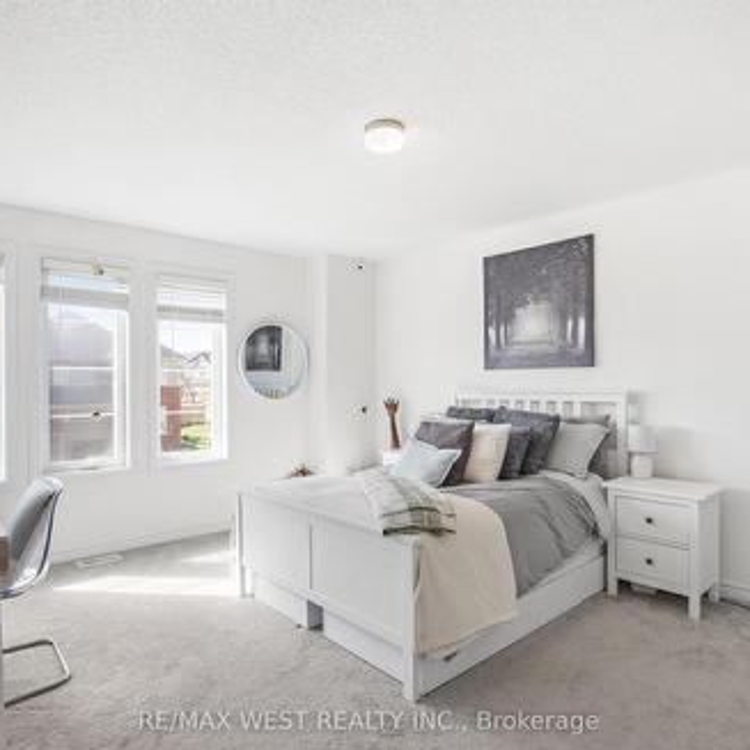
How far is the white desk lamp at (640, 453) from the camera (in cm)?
330.6
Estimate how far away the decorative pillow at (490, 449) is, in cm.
340.4
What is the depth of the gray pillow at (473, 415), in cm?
403.7
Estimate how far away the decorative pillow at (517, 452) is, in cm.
343.0
